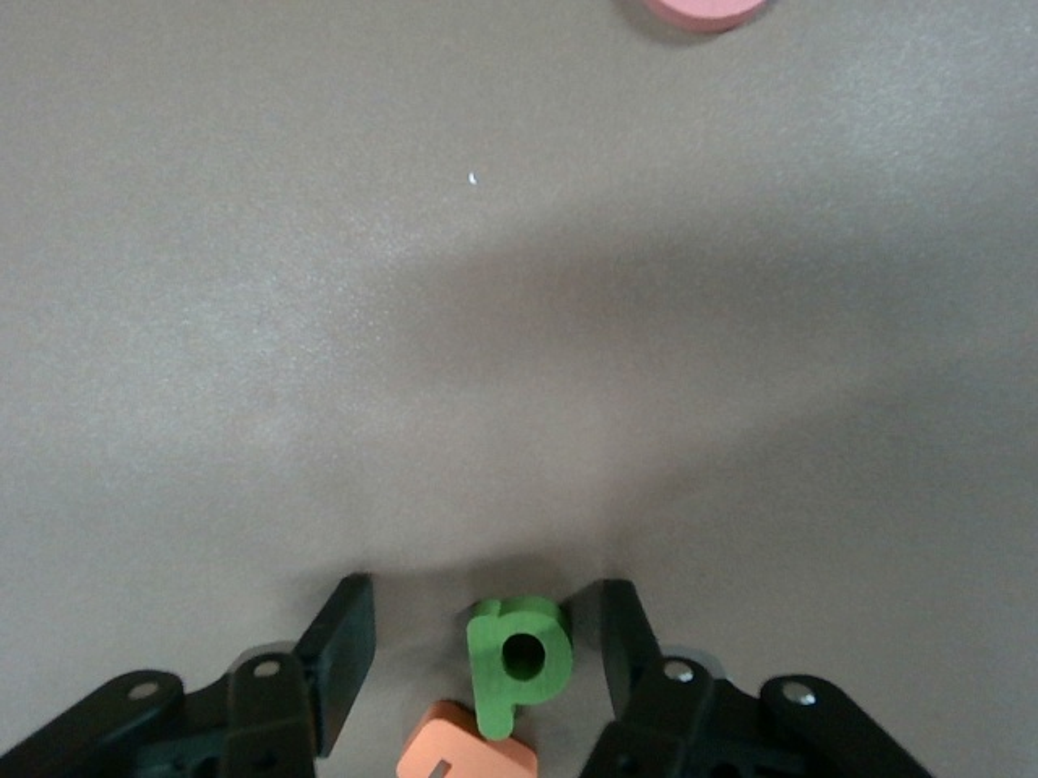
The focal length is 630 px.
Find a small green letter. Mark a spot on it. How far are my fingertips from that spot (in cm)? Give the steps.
Where the fingertips would meet: at (484, 633), depth: about 16.4 cm
Small green letter: at (521, 649), depth: about 15.4 cm
Forward = object depth - fingertip depth = 15.4 - 16.4 = -1.0 cm
Right of the fingertips: about 1.0 cm
Down from the fingertips: about 0.0 cm
Total distance = sqrt(forward^2 + right^2 + down^2) = sqrt((-1.0)^2 + 1.0^2 + 0.0^2) = 1.4 cm
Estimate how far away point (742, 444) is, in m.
0.146
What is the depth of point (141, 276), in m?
0.144
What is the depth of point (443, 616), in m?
0.154
